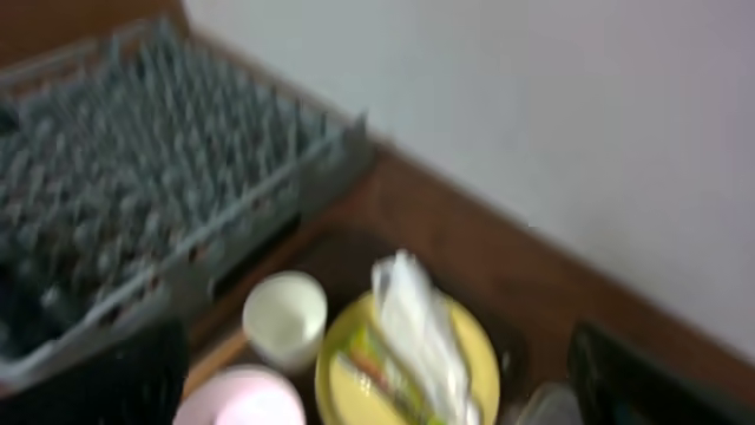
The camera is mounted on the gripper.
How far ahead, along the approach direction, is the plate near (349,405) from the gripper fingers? 19.7 cm
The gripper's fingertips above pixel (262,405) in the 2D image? yes
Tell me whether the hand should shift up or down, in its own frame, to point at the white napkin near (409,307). down
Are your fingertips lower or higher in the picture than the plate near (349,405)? higher
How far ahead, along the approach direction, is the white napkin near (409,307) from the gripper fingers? 27.1 cm
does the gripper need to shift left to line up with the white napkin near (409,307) no
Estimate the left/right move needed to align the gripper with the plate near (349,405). left 2.6 cm
